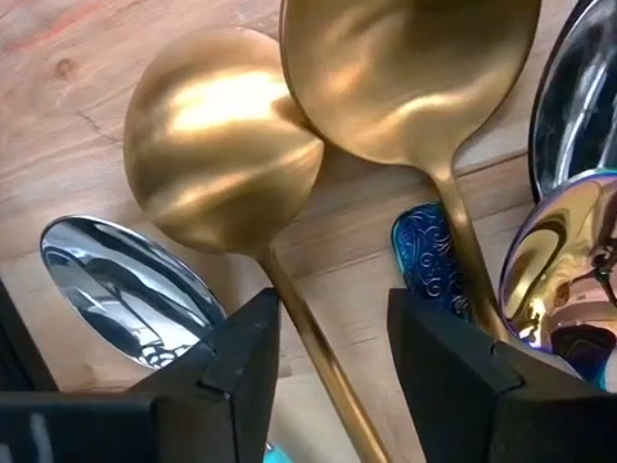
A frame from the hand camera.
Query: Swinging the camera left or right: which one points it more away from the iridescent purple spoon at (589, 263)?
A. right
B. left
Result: B.
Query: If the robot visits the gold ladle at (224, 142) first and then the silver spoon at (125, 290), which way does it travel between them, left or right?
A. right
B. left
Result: B.
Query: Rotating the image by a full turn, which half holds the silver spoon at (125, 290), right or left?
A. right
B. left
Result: B.
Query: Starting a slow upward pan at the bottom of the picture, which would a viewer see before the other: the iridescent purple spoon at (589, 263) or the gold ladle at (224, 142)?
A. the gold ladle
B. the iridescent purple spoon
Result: B.
